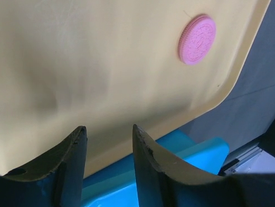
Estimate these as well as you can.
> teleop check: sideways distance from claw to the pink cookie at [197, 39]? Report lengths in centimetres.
That's 8.1 centimetres right.
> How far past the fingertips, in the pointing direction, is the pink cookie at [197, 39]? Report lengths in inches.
The pink cookie at [197, 39]: 3.6 inches.
